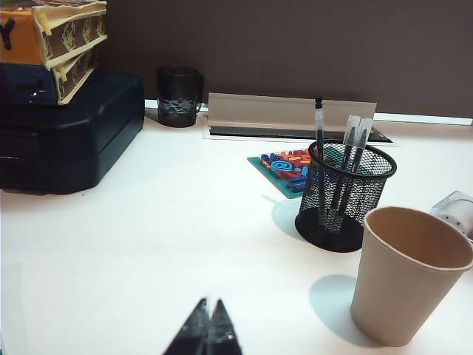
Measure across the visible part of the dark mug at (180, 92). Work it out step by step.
Actual size ≈ 11.6 cm
Edges: (180, 66), (180, 127)
Apparent size = 127 - 66 = 61 px
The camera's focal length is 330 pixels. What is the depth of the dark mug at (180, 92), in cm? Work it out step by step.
Depth = focal length × actual size / apparent size = 330 × 11.6 / 61 = 62.8 cm
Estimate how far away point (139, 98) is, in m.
0.57
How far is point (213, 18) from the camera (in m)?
0.63
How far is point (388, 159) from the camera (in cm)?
36.4
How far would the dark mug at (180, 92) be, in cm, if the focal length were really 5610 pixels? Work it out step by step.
Depth = focal length × actual size / apparent size = 5610 × 11.6 / 61 = 1066.8 cm
